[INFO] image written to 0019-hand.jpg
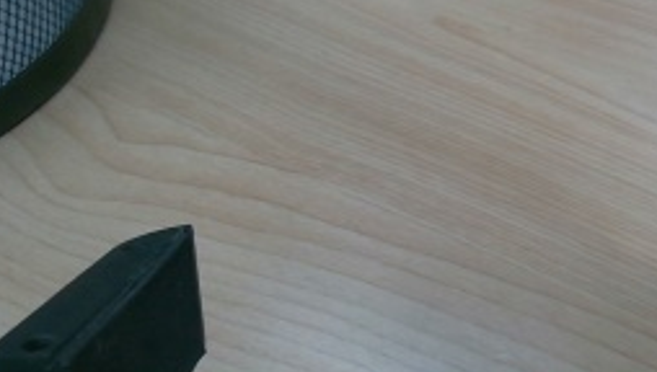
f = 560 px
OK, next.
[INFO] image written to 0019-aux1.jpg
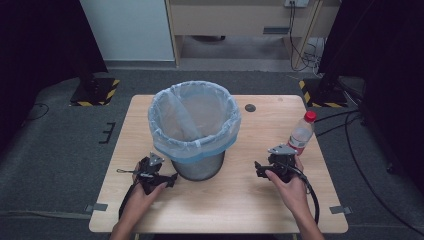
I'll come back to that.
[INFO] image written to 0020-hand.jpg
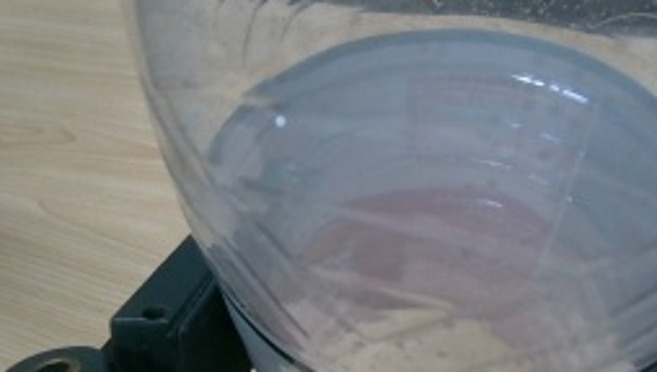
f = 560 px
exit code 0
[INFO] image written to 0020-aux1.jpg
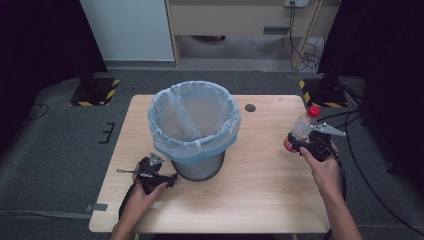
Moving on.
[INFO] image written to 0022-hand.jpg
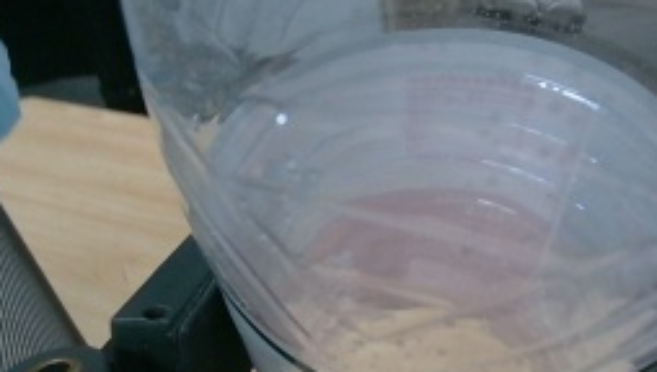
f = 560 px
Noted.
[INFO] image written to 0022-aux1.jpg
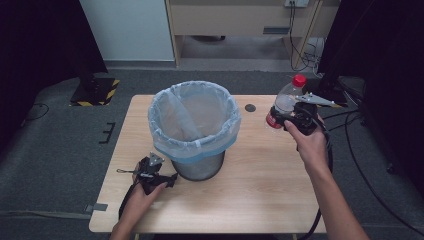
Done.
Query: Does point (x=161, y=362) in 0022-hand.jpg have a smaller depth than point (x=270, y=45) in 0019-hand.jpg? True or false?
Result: True
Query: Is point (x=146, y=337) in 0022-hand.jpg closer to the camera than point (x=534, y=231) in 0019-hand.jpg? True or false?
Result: True
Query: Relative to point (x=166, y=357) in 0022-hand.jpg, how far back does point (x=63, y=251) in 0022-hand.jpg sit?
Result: 40.0 centimetres
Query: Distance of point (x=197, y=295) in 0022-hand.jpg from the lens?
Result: 7.9 centimetres
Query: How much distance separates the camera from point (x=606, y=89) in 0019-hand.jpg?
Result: 21.0 centimetres
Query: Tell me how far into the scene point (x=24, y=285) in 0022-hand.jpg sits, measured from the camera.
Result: 26.5 centimetres
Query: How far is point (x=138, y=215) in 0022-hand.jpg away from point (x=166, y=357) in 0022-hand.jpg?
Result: 44.2 centimetres
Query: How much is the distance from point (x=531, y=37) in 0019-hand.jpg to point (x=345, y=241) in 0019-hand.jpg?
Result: 12.1 centimetres
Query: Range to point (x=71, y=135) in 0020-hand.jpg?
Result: 36.1 centimetres
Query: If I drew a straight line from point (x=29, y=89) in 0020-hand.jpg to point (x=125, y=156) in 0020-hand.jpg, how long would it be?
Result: 11.5 centimetres
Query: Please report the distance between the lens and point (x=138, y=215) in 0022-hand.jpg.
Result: 49.0 centimetres
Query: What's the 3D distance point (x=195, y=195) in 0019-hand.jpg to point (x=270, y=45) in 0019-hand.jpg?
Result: 7.1 centimetres
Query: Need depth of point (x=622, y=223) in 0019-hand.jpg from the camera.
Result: 17.7 centimetres
